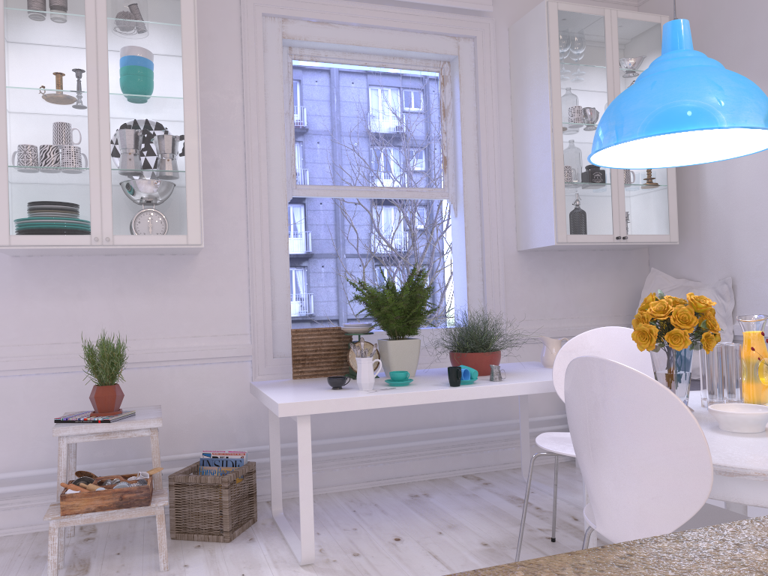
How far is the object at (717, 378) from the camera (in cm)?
192.7
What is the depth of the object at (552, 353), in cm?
325.9
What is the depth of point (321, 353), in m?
3.158
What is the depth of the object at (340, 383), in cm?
271.9
